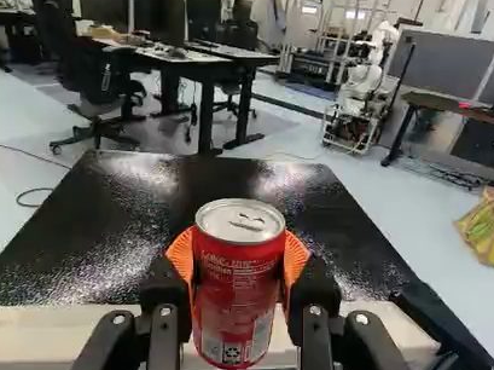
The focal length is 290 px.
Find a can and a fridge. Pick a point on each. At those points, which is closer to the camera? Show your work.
Can: at (239, 310), depth ≈ 18.2 cm
Fridge: at (71, 254), depth ≈ 32.5 cm
Comparison: 18.2 < 32.5
Answer: can
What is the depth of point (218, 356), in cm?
19.6
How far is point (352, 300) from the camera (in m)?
0.303
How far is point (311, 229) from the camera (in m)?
0.406
